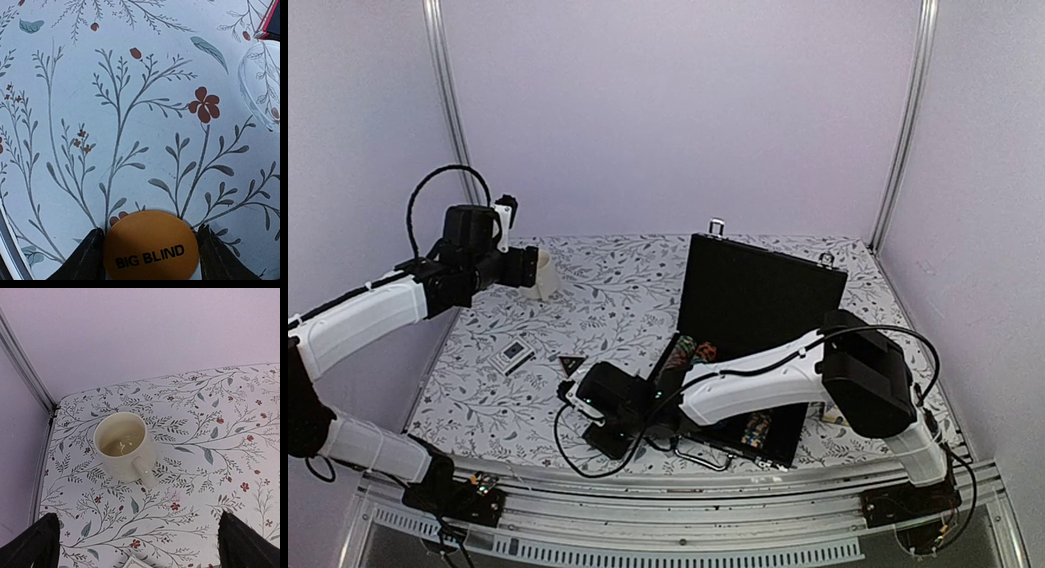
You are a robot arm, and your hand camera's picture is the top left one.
the 3d offset from hand to the dealer disc near x=278, y=95 in hand frame
Right: 0.079 m, then up: 0.061 m, then forward: 0.046 m.

How much space is there between your fingertips and the BIG BLIND disc near x=151, y=246?
About 0.005 m.

